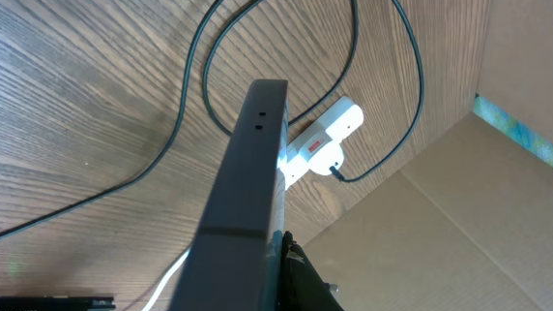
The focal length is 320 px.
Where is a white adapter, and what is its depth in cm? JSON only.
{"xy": [314, 152], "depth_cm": 41.5}
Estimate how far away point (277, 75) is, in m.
0.353
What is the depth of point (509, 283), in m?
0.587
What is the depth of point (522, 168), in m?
0.646
